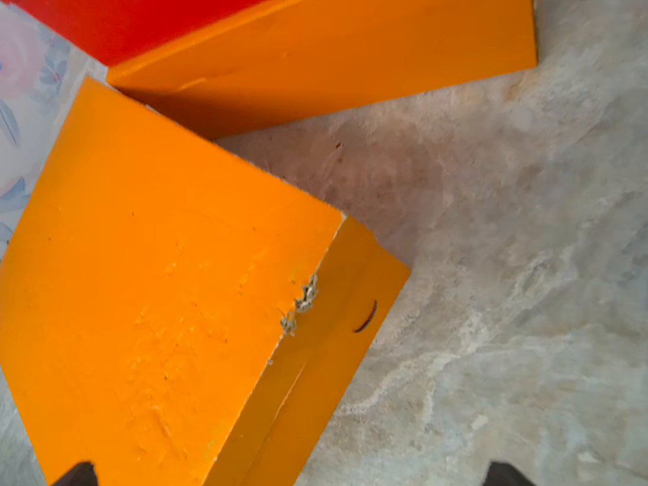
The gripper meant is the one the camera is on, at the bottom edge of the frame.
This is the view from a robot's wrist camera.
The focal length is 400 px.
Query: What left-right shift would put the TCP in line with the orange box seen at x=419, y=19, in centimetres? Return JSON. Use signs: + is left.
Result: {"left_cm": -7.0}
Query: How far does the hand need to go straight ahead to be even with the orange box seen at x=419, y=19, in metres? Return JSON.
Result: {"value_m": 0.216}
